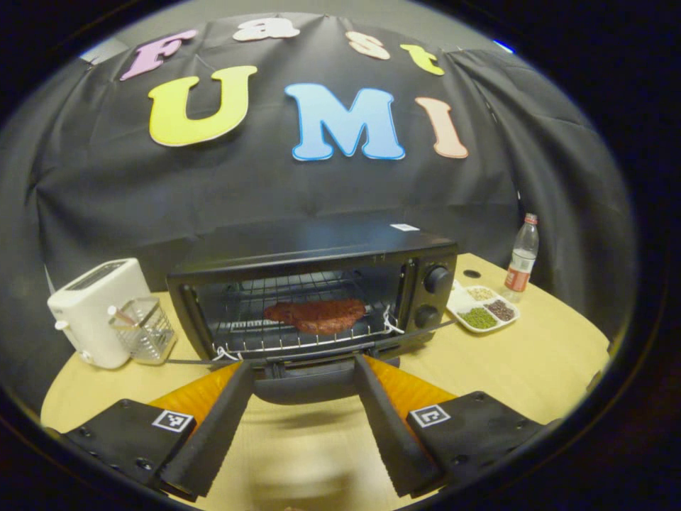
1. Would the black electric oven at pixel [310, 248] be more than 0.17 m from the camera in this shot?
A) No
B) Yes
B
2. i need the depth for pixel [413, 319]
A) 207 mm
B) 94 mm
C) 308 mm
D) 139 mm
C
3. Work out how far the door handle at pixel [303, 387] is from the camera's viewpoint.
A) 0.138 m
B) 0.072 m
A
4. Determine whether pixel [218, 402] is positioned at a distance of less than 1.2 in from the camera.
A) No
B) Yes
A
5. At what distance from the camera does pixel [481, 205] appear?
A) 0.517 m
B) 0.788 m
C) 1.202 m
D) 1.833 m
B
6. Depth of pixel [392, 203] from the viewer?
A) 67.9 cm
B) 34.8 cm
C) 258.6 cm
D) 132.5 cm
A
